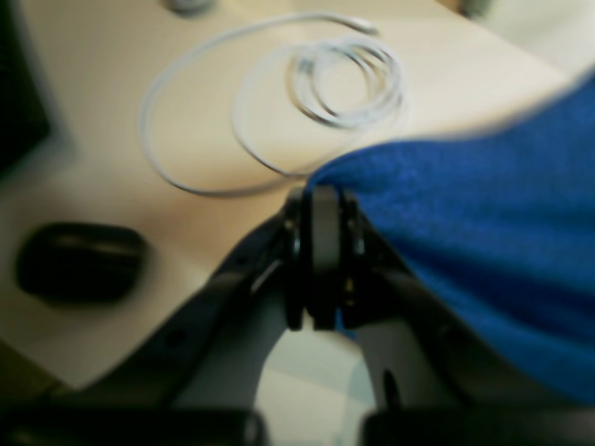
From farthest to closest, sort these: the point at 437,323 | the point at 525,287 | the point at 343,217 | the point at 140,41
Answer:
the point at 140,41 → the point at 525,287 → the point at 343,217 → the point at 437,323

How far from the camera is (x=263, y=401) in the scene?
0.230 metres

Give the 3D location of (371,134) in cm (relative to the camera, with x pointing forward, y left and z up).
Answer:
(29.3, -6.5, 7.8)

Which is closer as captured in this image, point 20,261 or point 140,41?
point 20,261

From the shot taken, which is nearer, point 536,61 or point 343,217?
point 343,217

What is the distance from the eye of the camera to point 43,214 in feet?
1.130

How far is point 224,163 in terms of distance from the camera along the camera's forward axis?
31.9 centimetres

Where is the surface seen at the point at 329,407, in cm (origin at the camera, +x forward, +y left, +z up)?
(22.0, -2.1, -12.2)

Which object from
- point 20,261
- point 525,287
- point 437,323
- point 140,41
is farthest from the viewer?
point 140,41

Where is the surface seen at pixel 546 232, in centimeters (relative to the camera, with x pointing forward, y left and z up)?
(22.0, -17.1, -0.7)

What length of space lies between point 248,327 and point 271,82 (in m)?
0.310

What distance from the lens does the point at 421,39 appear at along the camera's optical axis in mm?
318

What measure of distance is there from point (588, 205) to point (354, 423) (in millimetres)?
221

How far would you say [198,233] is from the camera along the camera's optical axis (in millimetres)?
298

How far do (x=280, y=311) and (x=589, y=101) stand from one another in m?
0.309

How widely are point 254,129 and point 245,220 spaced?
9.3 cm

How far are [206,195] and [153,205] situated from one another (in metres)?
0.053

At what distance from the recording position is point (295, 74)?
334mm

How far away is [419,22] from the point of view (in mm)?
326

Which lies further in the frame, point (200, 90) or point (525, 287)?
point (200, 90)

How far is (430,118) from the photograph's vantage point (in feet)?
0.933

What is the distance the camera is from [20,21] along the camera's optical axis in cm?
44.6

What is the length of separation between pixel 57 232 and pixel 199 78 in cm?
20.1
